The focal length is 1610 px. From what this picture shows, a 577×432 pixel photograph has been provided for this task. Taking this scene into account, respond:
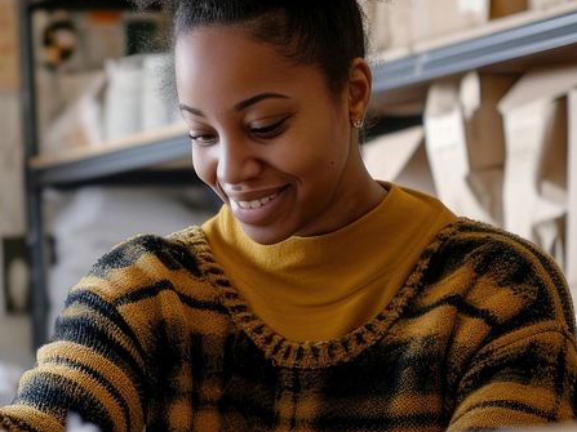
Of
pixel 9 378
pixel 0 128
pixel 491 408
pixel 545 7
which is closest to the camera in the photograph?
pixel 491 408

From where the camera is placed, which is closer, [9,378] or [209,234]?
[209,234]

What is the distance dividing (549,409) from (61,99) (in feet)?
10.1

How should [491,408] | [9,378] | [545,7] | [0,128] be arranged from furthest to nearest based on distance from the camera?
[0,128]
[9,378]
[545,7]
[491,408]

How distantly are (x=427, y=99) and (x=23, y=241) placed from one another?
1765 millimetres

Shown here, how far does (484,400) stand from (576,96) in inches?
48.3

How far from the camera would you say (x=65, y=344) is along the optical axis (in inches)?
58.0

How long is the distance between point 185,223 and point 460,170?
1.39 meters

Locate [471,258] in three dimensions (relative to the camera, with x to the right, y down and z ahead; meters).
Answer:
(0.17, 0.04, 1.48)

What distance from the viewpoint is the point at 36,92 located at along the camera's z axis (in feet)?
14.0

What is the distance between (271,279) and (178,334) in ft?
0.35

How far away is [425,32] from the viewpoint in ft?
9.02

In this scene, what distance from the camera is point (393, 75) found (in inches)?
110

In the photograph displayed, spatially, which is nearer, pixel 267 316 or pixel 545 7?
pixel 267 316

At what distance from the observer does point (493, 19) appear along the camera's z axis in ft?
8.68

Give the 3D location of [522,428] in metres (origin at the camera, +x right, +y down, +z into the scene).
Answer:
(0.19, 0.17, 1.33)

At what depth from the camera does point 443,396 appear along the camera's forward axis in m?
1.45

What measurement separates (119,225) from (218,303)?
2.45 metres

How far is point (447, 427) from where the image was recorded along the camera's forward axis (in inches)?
56.7

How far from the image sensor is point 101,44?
4345mm

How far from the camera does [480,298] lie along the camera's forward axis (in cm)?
144

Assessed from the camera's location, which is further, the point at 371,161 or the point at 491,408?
the point at 371,161

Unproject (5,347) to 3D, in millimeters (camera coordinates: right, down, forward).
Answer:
(-748, 349, 4221)
